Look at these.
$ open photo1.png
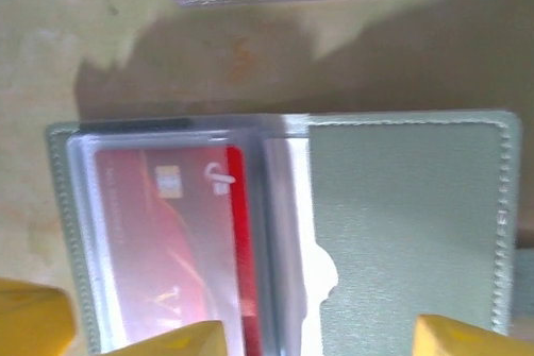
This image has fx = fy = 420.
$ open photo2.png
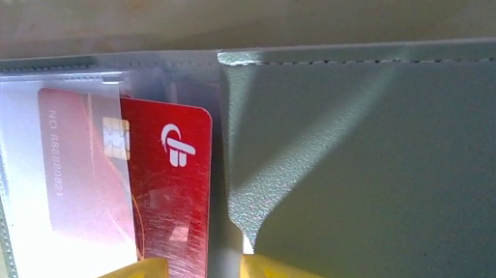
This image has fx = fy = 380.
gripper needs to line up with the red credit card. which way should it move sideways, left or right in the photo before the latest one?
left
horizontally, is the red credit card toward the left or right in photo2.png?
left
